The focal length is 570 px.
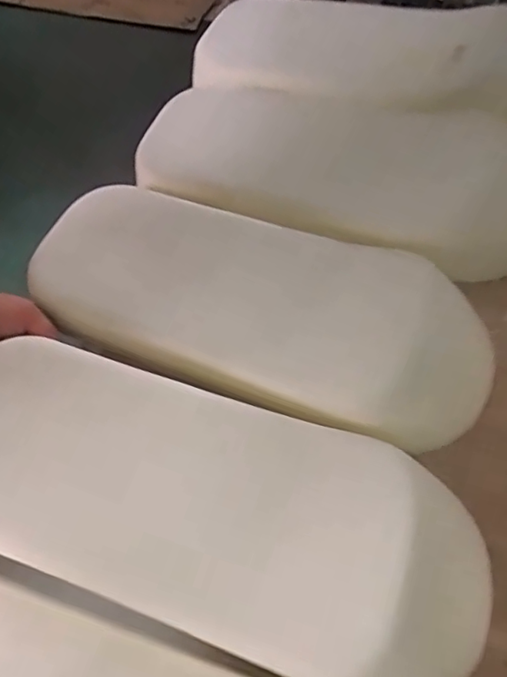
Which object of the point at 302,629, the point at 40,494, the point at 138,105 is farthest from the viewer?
the point at 138,105

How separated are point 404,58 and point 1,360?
57.2 cm

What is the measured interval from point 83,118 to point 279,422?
100.2cm

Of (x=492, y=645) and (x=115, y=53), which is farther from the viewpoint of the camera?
(x=115, y=53)

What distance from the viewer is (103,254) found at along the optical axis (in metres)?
0.535

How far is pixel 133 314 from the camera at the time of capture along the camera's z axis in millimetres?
506

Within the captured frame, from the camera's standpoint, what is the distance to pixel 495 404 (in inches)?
17.97

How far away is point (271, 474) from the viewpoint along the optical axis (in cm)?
41.8

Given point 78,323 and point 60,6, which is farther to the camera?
point 60,6

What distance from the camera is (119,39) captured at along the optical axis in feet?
4.121

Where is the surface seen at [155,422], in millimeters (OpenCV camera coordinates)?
(-75, 64, 443)

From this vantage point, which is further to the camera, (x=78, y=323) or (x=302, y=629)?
(x=78, y=323)

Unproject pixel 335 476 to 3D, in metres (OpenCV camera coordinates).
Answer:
(0.058, 0.097, 0.403)

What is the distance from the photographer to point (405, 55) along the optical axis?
67.7 centimetres

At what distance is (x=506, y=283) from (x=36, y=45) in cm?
121.5

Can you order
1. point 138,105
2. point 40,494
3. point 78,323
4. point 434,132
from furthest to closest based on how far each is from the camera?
point 138,105 > point 434,132 > point 78,323 > point 40,494

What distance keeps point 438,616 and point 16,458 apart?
308 millimetres

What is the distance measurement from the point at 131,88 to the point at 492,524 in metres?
1.145

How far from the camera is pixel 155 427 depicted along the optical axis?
0.441 m

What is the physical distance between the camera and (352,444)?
410mm

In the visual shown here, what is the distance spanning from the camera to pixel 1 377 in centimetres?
45.0

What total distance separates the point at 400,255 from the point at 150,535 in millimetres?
291

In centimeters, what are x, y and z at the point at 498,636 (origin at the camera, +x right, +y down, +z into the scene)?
(16.3, 19.7, 38.0)
